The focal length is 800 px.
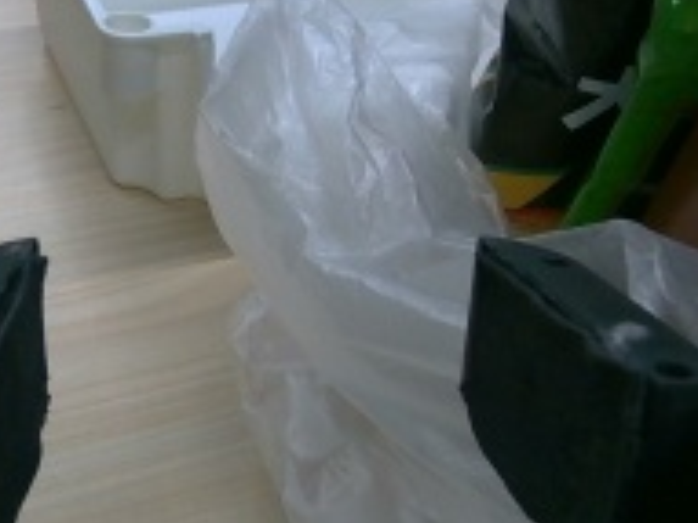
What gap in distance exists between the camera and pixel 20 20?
0.40 metres

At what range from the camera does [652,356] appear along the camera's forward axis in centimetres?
7.9

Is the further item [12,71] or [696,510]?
[12,71]

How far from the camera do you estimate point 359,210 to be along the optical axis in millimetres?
166

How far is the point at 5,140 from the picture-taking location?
32.1 centimetres

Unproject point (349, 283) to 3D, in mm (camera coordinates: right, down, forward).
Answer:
(-1, 4, 147)

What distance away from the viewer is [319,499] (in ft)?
0.61

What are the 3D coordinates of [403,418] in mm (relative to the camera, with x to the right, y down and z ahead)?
(9, 29, 153)

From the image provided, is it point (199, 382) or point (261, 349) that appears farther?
point (199, 382)

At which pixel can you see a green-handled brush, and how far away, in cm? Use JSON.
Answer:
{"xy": [681, 56], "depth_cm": 17.6}

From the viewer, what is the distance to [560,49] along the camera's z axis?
7.75 inches

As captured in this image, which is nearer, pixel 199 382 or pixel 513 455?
pixel 513 455

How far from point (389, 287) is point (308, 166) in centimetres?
4.1

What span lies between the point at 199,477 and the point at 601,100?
14.2 centimetres

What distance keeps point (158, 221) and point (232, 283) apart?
0.140 feet

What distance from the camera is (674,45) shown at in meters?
0.17

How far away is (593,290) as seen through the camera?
0.304 ft

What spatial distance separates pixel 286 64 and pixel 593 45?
70mm
